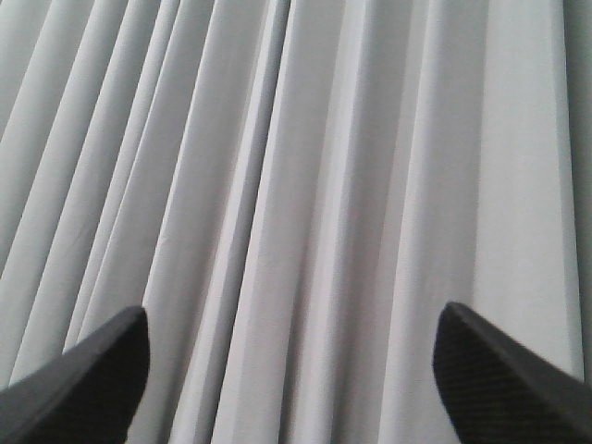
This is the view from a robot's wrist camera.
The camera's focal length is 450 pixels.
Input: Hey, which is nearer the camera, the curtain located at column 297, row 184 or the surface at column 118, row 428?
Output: surface at column 118, row 428
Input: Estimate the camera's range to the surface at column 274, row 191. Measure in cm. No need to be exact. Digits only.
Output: 71
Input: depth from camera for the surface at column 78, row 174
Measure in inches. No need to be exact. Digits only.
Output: 34
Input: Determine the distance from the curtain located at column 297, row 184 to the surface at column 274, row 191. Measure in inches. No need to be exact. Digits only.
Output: 2
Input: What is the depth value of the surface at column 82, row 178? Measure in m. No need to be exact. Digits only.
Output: 0.85
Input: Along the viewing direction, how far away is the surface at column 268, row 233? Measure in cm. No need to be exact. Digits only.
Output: 70
